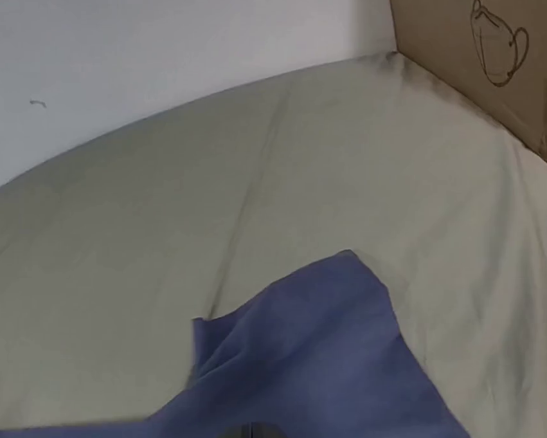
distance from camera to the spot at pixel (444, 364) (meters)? 0.218 meters
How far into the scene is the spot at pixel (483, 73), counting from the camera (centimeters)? 48.6 centimeters
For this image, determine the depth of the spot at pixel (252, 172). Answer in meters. 0.486 meters
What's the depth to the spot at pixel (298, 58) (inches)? 33.6 inches
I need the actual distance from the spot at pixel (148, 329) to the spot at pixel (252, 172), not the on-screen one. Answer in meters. 0.257 meters
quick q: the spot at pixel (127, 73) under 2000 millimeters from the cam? Yep
